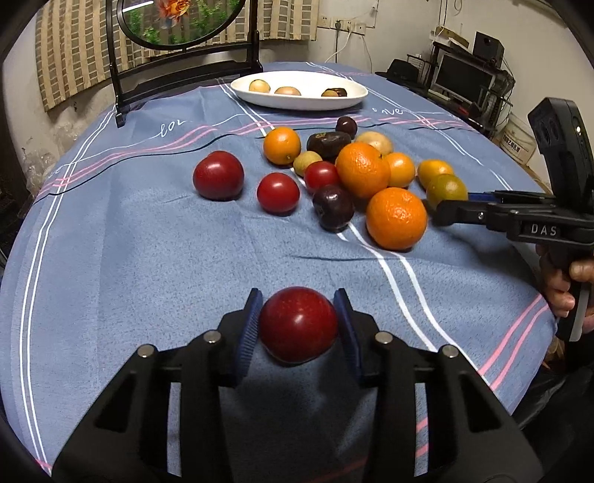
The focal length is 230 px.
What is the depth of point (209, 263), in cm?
14.0
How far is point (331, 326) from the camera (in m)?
0.094
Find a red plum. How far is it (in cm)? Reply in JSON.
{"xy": [298, 323], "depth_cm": 8.9}
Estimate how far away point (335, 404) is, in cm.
8.9
